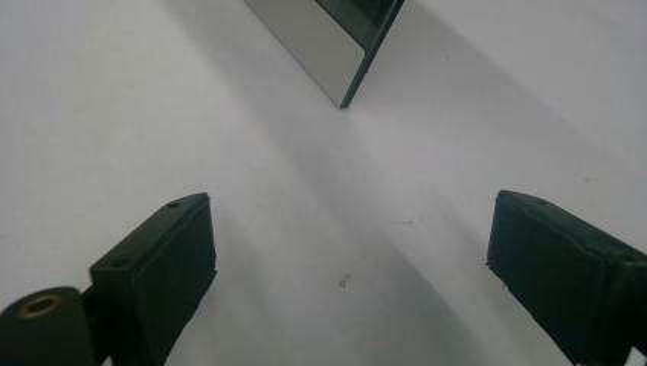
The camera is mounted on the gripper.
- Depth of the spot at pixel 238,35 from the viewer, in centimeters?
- Along the camera's viewing axis, the spot at pixel 238,35 is 16.0 centimeters out.
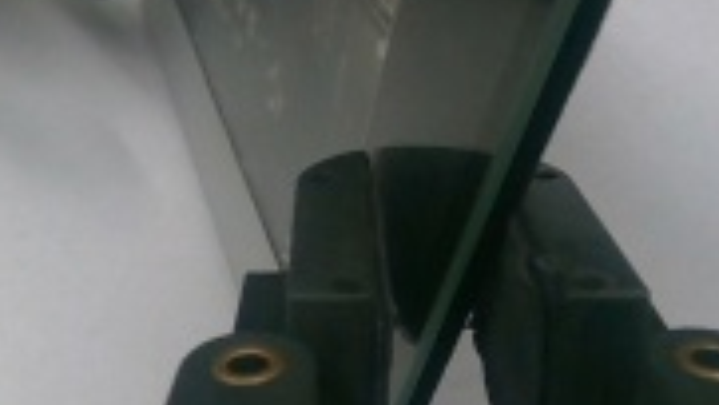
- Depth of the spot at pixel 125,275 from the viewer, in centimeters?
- Along the camera's viewing axis, the spot at pixel 125,275 is 18.0 centimeters out.
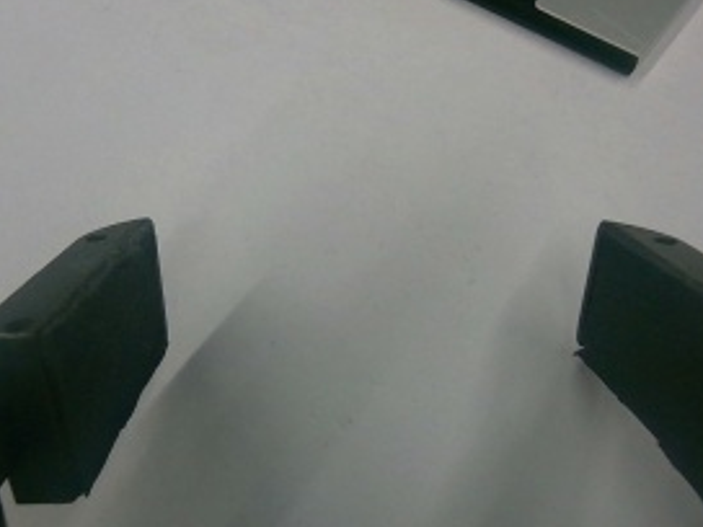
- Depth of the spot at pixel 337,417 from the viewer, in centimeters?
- Along the camera's viewing axis, the spot at pixel 337,417 is 10.0 centimeters out.
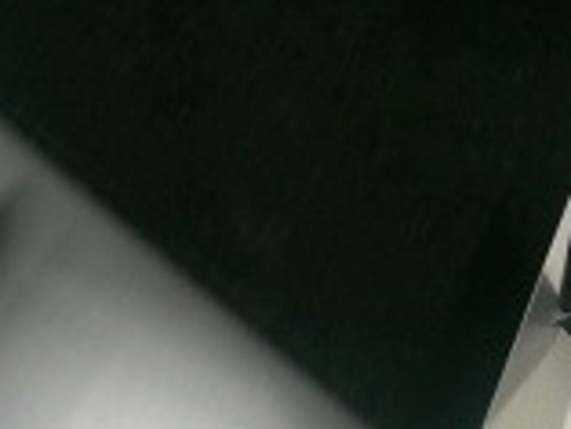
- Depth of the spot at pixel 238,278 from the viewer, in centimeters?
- Along the camera's viewing axis, the spot at pixel 238,278 is 10.1 centimeters out.
